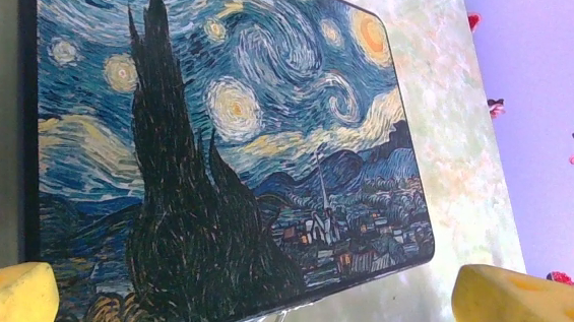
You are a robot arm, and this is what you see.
Gripper needs to go left or right to reach the painted tin at (x=229, y=144)?
Left, I think.
How far must you still advance to be level with the painted tin at (x=229, y=144), in mm?
83 millimetres from the fingertips.
